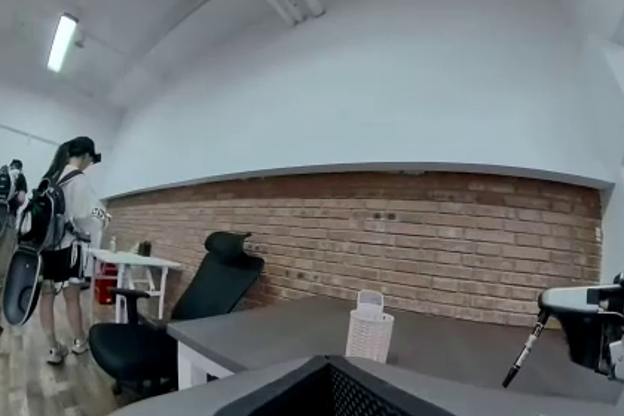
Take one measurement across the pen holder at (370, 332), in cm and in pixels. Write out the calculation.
Actual size ≈ 8.0 cm
Opposite edges: (350, 322), (391, 328)
Size in pixels = √((391 − 350)² + (328 − 322)²) = 41 px
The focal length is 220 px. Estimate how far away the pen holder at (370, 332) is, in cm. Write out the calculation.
Distance from the camera = focal length × actual size ÷ size in pixels = 220 × 8.0 ÷ 41 = 42.9 cm
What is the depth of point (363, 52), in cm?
112.4
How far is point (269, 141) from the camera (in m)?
1.31
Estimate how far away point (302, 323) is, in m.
0.67
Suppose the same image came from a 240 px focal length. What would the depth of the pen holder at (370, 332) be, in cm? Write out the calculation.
Distance from the camera = focal length × actual size ÷ size in pixels = 240 × 8.0 ÷ 41 = 46.8 cm
